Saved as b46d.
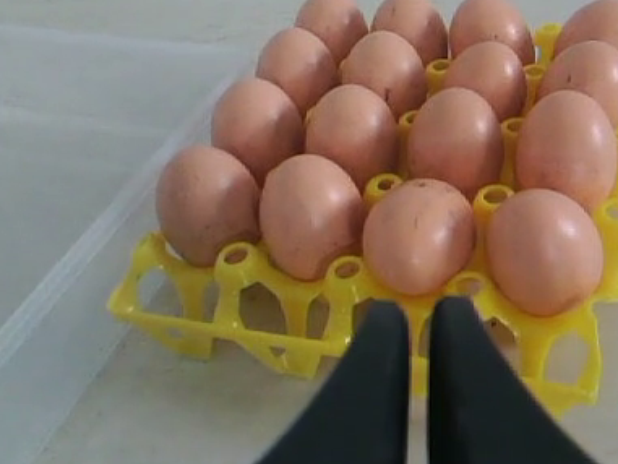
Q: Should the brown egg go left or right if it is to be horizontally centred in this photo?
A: right
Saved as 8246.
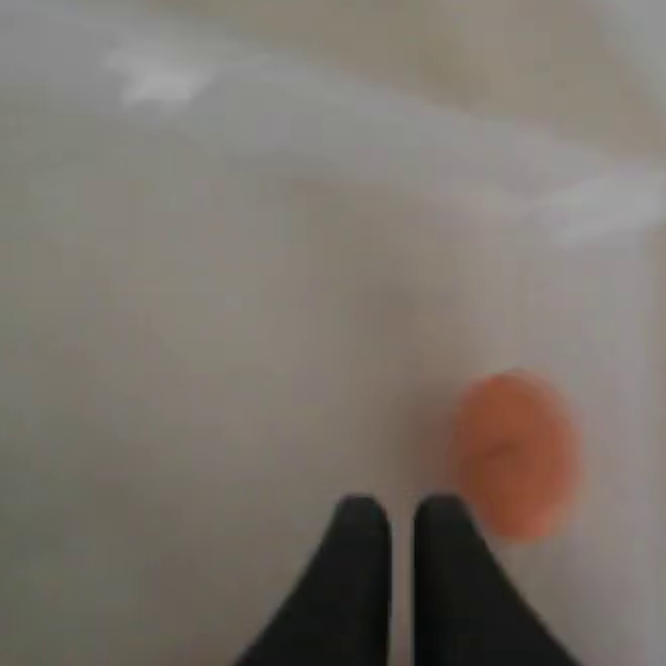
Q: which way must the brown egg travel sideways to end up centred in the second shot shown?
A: left
